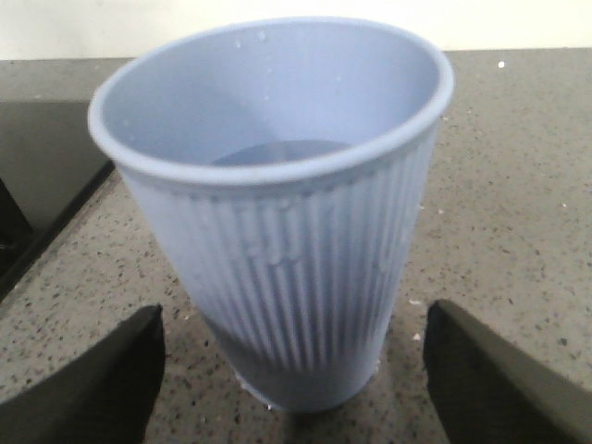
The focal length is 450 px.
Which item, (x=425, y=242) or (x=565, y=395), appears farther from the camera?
(x=425, y=242)

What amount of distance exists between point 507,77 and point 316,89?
24.5 cm

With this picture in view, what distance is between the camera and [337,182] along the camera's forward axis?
0.265ft

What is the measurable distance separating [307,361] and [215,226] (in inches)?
2.23

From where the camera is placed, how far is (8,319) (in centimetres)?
19.7

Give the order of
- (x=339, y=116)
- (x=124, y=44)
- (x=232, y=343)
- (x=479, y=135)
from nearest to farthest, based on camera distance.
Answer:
(x=232, y=343)
(x=339, y=116)
(x=479, y=135)
(x=124, y=44)

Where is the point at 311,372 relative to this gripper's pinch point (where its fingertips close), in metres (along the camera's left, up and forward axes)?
(-0.003, -0.014, 0.012)

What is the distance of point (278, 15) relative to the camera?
387 mm

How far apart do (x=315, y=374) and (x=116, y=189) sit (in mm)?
188

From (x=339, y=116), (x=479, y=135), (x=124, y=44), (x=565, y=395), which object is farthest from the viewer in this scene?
(x=124, y=44)

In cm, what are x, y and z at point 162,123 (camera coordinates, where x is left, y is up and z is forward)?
(3.8, 2.5, 12.7)

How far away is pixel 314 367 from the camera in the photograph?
5.02 inches

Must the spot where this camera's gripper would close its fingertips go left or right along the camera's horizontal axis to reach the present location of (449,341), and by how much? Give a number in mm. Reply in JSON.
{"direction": "right", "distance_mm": 32}

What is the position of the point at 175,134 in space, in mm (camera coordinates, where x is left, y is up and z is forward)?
(36, 22, 132)

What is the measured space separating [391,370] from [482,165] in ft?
0.465

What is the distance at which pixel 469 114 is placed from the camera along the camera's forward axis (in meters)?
0.299

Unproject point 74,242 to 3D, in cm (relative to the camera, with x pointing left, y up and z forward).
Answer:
(11.5, -1.6, 23.4)

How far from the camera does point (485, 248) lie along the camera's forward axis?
0.205 meters

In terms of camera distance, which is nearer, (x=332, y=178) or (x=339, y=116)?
(x=332, y=178)

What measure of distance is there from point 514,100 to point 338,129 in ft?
0.700

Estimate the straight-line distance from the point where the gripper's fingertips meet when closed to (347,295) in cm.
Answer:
1.9

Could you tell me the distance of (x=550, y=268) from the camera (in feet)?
0.634

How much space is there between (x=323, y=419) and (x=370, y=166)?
104 millimetres

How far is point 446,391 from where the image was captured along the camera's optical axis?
104mm

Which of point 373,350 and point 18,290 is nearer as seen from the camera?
point 373,350

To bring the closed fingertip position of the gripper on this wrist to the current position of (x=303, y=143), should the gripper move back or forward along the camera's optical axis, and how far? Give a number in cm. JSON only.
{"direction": "forward", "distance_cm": 3.6}

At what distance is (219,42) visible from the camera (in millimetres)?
137
